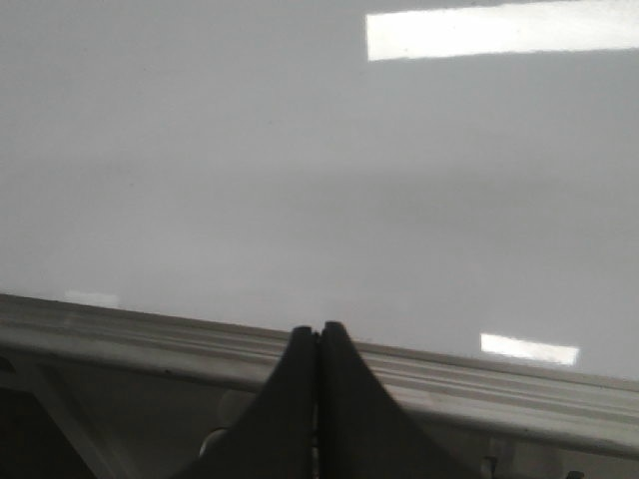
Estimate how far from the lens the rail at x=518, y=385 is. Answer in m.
0.211 m.
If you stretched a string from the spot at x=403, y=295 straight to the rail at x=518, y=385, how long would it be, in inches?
2.4 in.
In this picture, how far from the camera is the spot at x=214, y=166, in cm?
23.6 cm.
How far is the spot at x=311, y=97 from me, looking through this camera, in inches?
8.9 in.
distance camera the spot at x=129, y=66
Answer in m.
0.237 m.
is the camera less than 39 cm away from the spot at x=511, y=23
Yes.
